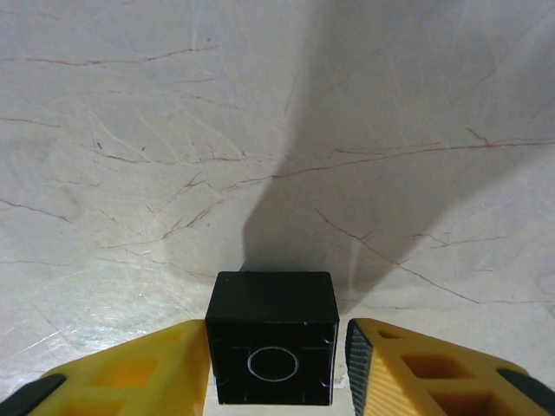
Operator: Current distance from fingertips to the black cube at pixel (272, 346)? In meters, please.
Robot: approximately 0.011 m
